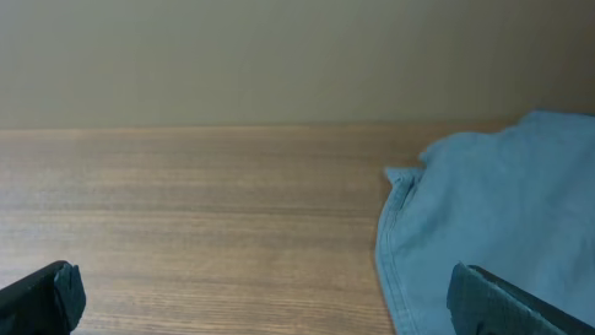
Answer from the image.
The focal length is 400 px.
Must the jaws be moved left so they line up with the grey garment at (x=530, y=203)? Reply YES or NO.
NO

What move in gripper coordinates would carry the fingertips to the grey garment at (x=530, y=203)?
right: 0.221 m; down: 0.118 m; forward: 0.209 m

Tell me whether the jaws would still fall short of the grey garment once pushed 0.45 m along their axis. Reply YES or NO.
NO

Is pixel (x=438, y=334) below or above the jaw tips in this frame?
below

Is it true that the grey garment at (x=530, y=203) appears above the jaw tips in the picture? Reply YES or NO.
YES

